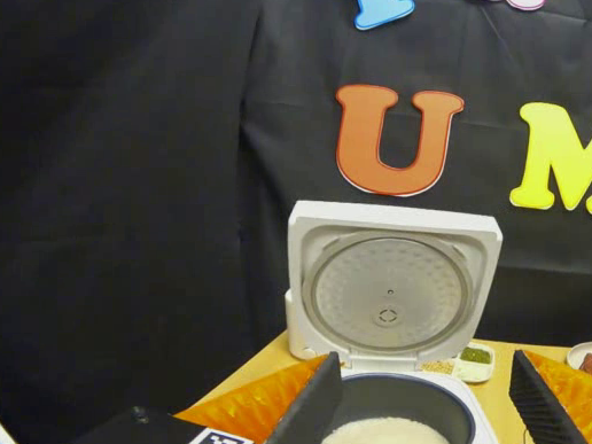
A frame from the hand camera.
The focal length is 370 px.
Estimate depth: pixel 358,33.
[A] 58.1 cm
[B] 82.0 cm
B
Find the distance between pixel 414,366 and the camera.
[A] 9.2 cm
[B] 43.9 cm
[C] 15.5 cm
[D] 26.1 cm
B
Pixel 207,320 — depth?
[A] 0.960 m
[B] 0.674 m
A
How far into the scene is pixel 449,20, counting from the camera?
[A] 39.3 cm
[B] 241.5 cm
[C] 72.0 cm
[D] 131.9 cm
C
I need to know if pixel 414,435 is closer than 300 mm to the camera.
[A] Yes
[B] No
B
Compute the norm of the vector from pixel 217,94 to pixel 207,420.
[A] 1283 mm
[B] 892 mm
B
